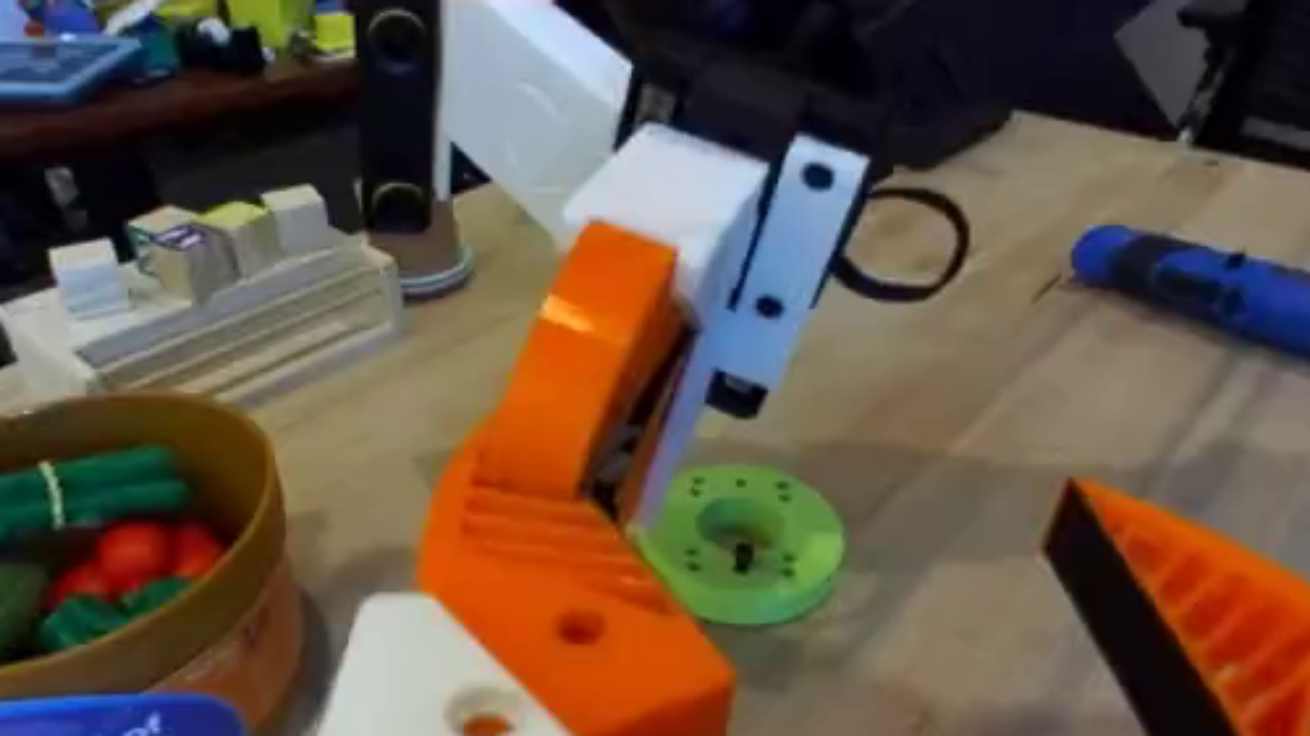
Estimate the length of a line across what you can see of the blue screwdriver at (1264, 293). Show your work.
Actual size: about 4.4 cm
Endpoints: (1253, 339), (1272, 263)
Size in the image = sqrt((1272 - 1253)^2 + (339 - 263)^2) = 78 px
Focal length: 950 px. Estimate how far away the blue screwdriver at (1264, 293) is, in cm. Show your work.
Depth = focal length * actual size / size in the image = 950 * 4.4 / 78 = 53.6 cm
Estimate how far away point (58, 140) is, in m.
1.27
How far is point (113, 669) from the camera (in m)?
0.26
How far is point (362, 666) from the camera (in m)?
0.12
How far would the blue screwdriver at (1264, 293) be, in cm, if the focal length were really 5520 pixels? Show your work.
Depth = focal length * actual size / size in the image = 5520 * 4.4 / 78 = 311.4 cm
